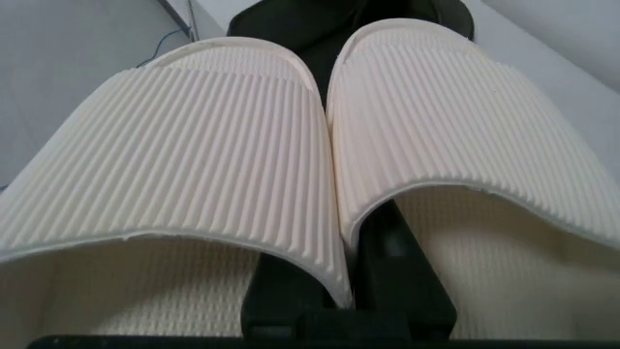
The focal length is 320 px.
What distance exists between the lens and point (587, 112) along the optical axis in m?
0.36

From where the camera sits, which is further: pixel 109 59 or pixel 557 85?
pixel 109 59

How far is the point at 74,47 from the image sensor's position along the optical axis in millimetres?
1344

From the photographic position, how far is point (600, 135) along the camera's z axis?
0.34 m

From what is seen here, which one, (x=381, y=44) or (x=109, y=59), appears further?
(x=109, y=59)

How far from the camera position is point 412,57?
133mm

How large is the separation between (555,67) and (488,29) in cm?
9.2

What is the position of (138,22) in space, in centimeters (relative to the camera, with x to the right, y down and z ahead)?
(-76.6, -67.2, 141.0)

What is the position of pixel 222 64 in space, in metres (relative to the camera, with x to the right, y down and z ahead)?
(-0.043, -0.054, 0.157)

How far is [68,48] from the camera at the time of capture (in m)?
1.34

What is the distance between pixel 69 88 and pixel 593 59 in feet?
5.21

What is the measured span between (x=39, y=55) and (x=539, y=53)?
1.74 meters

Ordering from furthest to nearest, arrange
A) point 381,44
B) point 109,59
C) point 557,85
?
1. point 109,59
2. point 557,85
3. point 381,44

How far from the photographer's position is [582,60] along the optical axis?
1.187 feet

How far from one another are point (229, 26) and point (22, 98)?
141.7 cm

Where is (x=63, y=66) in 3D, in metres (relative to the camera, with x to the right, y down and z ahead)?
(-1.020, -0.442, 1.305)

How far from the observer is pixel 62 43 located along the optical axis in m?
1.35

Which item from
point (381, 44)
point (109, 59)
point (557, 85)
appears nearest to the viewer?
point (381, 44)

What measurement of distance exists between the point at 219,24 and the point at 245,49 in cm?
19.3

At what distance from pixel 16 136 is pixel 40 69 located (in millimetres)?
313

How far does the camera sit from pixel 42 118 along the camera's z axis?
121.4 cm

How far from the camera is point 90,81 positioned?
4.181 feet
